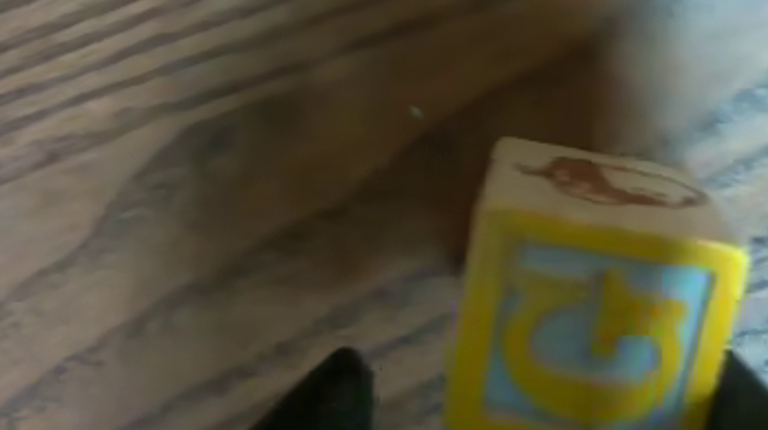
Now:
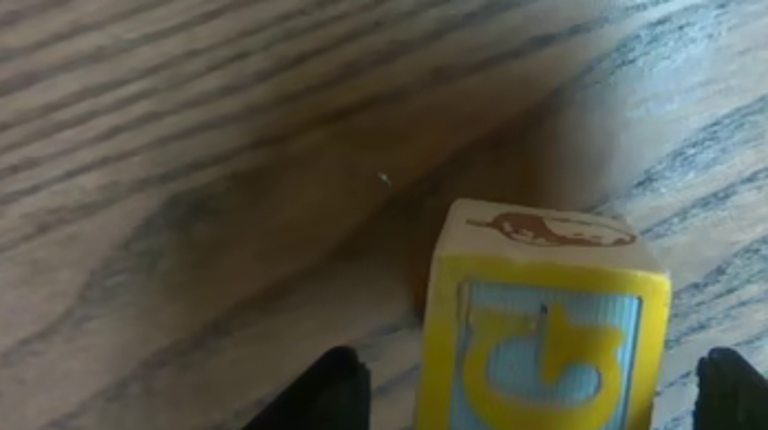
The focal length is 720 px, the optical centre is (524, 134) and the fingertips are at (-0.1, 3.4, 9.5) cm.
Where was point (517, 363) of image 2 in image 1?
[566, 332]
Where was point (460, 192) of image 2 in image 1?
[503, 130]
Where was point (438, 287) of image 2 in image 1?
[481, 244]
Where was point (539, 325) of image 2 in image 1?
[594, 294]
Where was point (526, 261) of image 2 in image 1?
[583, 222]
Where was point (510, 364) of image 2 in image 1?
[558, 333]
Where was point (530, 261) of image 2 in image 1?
[588, 222]
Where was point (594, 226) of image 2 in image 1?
[656, 178]
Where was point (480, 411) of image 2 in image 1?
[520, 379]
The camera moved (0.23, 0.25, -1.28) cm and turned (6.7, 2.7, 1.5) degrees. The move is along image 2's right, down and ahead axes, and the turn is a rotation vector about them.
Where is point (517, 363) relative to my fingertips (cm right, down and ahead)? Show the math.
In image 1: (566, 332)
Lens distortion: small
Corrected for the turn = (566, 332) rotated by (-6.7, -2.7, -1.5) degrees = (539, 425)
Disparity in y = 425 − 363 = 62 px
Pixels from centre = 425 − 134 = 291 px
Depth = (focal length × move down − pixels from centre × move ahead) ÷ disparity = (720 × 0.25 − 291 × (-1.28)) ÷ 62 = (180 − (-372.48)) ÷ 62 = 552.48 ÷ 62 = 8.9 cm
Right of the camera = (x − centre x) × depth ÷ focal length = (517 − 524) × 8.9 ÷ 720 = -0.1 cm
Down from the camera = (y − centre y) × depth ÷ focal length = (363 − 134) × 8.9 ÷ 720 = 2.8 cm
From the fingertips = (right, down, depth) − fingertips = (-0.1, 2.8, 8.9) − (-0.1, 3.4, 9.5) = (0.0, -0.6, -0.6) cm
Between the fingers? yes
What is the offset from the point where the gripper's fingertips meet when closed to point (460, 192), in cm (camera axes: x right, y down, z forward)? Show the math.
In image 1: (503, 130)
Lens distortion: small
Corrected for the turn = (503, 130) rotated by (-6.7, -2.7, -1.5) degrees = (470, 216)
Disparity in y = 216 − 192 = 24 px
Pixels from centre = 216 − 134 = 82 px
Depth = (focal length × move down − pixels from centre × move ahead) ÷ disparity = (720 × 0.25 − 82 × (-1.28)) ÷ 24 = (180 − (-104.96)) ÷ 24 = 284.96 ÷ 24 = 11.9 cm
Right of the camera = (x − centre x) × depth ÷ focal length = (460 − 524) × 11.9 ÷ 720 = -1.1 cm
Down from the camera = (y − centre y) × depth ÷ focal length = (192 − 134) × 11.9 ÷ 720 = 1.0 cm
From the fingertips = (right, down, depth) − fingertips = (-1.1, 1.0, 11.9) − (-0.1, 3.4, 9.5) = (-1.0, -2.4, 2.4) cm
Between the fingers? no
